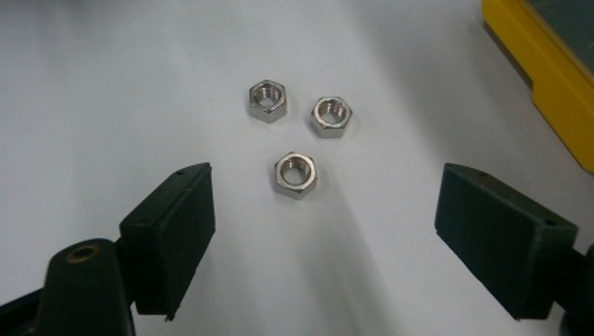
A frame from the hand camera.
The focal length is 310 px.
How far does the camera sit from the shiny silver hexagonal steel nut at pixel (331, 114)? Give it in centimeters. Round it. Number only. 18
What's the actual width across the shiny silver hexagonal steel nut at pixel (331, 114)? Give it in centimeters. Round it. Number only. 2
